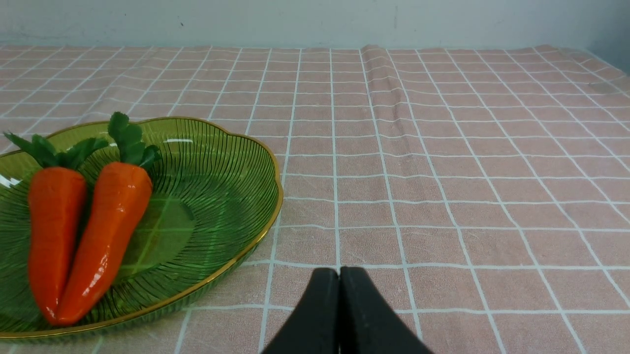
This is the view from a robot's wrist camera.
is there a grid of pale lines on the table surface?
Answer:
yes, there is
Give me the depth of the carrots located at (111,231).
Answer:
29.0 cm
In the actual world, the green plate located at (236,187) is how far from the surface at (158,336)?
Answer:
14.1 cm
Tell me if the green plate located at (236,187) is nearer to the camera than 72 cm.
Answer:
Yes
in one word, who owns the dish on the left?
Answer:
can't tell
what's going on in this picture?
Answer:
two orange carrots with green tops sit in a green dish with a gold rim on a tiled-looking surface, with a dark gripper tip at the bottom edge.
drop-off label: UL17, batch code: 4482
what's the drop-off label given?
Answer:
it's UL17
